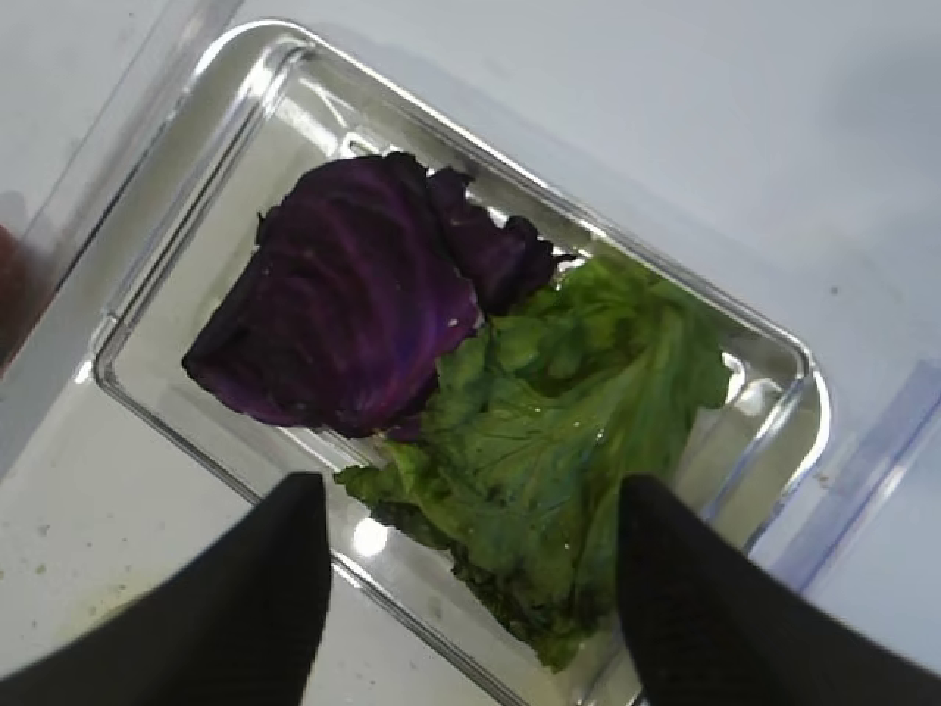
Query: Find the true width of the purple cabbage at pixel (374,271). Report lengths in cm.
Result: 11.8 cm
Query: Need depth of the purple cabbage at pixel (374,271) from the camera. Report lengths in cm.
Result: 23.6 cm
